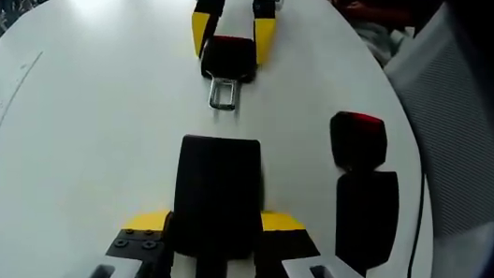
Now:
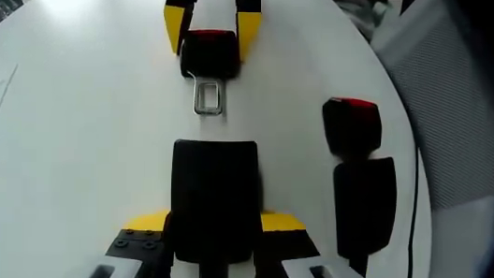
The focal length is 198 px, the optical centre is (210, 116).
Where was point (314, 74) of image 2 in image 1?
[325, 88]
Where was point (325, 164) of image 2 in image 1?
[329, 174]
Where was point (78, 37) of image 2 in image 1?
[103, 34]
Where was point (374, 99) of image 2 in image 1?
[381, 116]
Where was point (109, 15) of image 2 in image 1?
[136, 17]
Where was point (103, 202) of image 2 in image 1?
[106, 185]
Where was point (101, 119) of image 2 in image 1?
[117, 108]
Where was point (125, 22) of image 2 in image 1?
[151, 25]
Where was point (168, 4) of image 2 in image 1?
[196, 11]
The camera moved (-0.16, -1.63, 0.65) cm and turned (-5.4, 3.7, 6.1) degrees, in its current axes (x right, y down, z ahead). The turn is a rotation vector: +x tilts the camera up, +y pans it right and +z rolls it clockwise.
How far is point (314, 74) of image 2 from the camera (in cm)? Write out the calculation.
Same point in image 1: (325, 88)
Lens distortion: too large to triangulate
Estimated depth ≈ 17.7 cm
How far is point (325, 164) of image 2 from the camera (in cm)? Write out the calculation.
Same point in image 1: (329, 174)
Lens distortion: too large to triangulate
Estimated depth ≈ 13.6 cm
